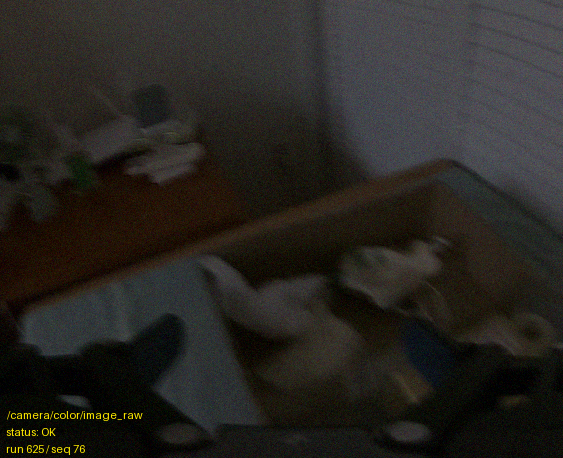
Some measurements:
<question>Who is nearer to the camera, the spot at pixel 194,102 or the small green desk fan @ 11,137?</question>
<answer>The small green desk fan @ 11,137 is closer to the camera.</answer>
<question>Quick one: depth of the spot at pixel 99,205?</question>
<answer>The spot at pixel 99,205 sits about 58.8 cm away.</answer>
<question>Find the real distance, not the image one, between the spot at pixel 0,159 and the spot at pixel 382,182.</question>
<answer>That's roughly 59.6 cm.</answer>
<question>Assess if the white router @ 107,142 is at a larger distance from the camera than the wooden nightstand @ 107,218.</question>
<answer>yes</answer>
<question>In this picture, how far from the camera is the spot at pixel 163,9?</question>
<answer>About 67.3 cm from the camera.</answer>
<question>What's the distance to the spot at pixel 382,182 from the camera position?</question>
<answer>The spot at pixel 382,182 sits about 45.4 cm away.</answer>
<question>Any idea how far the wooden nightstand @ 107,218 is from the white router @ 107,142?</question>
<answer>It comes to 20.9 cm.</answer>
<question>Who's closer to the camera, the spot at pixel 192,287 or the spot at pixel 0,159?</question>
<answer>The spot at pixel 192,287, I think.</answer>
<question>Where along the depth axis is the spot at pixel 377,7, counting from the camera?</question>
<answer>The depth is 58.7 cm.</answer>
